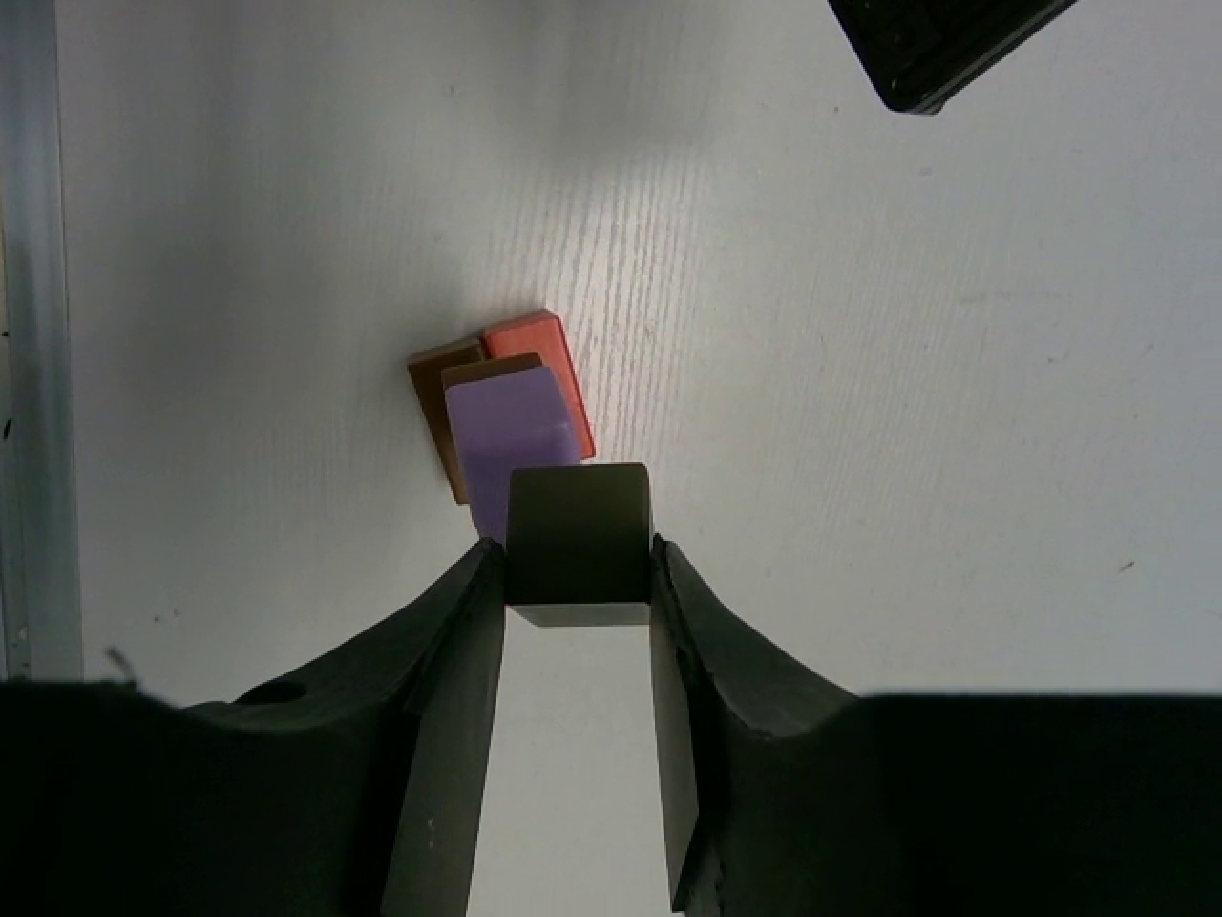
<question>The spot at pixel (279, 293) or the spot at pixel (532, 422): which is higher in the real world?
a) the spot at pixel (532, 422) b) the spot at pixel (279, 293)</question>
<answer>a</answer>
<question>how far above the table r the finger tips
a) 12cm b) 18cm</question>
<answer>b</answer>
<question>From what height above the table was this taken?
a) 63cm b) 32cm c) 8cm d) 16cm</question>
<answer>b</answer>
